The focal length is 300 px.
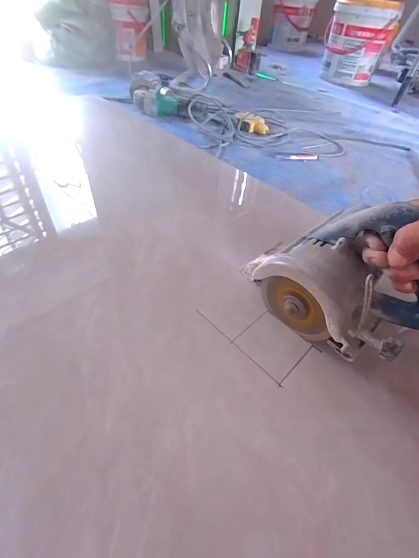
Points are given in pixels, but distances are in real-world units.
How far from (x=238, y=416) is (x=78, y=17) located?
60.37 inches

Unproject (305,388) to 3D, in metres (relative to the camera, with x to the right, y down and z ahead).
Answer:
(0.105, 0.119, 0.328)

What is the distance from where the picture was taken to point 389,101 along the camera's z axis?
4.358ft

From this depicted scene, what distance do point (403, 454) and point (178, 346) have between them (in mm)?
248

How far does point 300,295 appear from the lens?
34.0cm

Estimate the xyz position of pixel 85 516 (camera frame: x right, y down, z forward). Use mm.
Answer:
(-96, 185, 239)

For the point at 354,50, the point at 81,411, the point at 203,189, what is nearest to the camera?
the point at 81,411

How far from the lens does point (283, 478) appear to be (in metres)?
0.269

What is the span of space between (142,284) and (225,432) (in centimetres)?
21.0

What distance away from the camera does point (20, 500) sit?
245 millimetres

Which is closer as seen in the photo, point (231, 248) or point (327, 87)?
point (231, 248)

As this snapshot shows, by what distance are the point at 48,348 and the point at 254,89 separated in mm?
1395

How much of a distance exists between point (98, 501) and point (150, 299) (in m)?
0.209

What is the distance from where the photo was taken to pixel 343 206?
2.315 feet

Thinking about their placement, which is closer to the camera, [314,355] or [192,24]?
[314,355]

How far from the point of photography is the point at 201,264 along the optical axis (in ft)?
1.434

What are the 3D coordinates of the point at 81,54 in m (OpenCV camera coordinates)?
(-0.545, -0.963, 1.221)

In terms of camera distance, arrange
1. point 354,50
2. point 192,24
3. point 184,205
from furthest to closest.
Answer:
point 354,50 → point 192,24 → point 184,205

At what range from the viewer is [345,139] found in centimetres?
99.6

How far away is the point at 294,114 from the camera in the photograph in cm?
107.8

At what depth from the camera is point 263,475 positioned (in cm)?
27.0

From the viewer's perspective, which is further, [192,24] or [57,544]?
[192,24]

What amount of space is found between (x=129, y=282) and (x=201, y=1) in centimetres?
126.9
